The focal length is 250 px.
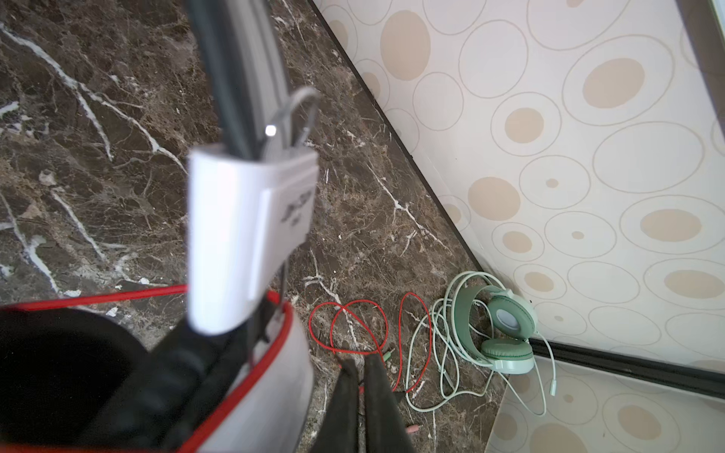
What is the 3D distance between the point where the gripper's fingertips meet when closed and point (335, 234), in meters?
0.351

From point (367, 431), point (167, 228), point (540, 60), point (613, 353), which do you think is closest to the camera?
point (367, 431)

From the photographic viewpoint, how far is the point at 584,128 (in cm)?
37.9

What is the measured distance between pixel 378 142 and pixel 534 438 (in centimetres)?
69.8

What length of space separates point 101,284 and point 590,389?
896 mm

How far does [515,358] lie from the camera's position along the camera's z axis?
1.659ft

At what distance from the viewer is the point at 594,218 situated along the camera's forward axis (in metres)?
0.441

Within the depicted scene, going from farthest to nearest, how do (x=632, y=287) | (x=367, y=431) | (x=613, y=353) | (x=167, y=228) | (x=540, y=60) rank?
(x=613, y=353) → (x=632, y=287) → (x=540, y=60) → (x=167, y=228) → (x=367, y=431)

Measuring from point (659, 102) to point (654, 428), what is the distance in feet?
1.779

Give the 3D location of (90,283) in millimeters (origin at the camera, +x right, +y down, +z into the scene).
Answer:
(-295, 62, 277)

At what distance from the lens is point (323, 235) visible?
42.9 cm

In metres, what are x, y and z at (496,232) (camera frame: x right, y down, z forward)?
(0.309, 0.020, 0.584)

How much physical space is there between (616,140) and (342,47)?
493 millimetres

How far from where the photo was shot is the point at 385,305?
0.472m

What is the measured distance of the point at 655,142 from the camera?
1.115 feet

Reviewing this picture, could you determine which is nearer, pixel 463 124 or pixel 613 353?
pixel 463 124

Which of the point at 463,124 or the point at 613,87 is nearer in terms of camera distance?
the point at 613,87

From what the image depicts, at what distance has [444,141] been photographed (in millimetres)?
534

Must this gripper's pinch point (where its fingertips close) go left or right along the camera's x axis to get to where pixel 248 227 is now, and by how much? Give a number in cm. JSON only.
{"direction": "left", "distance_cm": 2.1}

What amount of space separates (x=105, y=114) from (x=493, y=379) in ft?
2.693

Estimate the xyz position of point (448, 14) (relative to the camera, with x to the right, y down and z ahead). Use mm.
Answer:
(136, -309, 402)

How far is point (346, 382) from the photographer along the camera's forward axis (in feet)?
0.257

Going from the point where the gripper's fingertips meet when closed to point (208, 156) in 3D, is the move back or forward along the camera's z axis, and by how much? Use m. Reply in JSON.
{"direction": "back", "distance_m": 0.048}

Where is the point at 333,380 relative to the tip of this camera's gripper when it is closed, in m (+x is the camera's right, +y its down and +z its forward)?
(-0.044, 0.180, 0.304)

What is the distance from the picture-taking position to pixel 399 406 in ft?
1.477

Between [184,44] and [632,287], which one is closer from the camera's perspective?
[184,44]

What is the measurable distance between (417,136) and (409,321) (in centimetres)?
36.7
